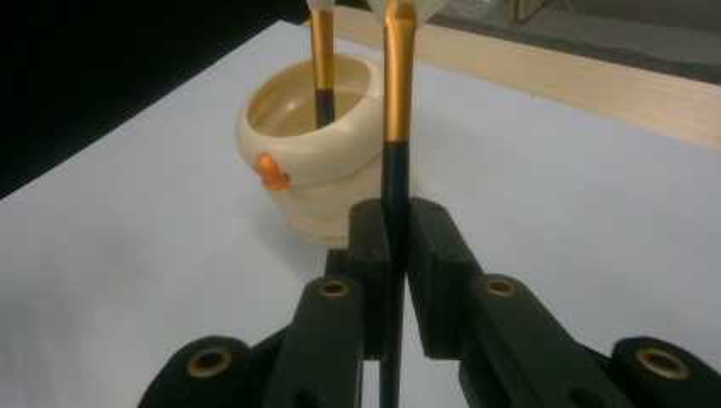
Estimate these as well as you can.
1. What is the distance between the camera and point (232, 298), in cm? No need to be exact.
I'd estimate 26 centimeters.
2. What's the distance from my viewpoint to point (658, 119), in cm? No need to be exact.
Estimated at 29 centimeters.
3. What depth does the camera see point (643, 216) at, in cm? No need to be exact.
It's roughly 22 centimeters from the lens.
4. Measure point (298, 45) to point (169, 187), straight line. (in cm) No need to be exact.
Straight line: 25 centimeters.
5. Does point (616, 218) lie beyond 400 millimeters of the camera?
no
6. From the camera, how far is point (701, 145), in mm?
That's 243 millimeters.
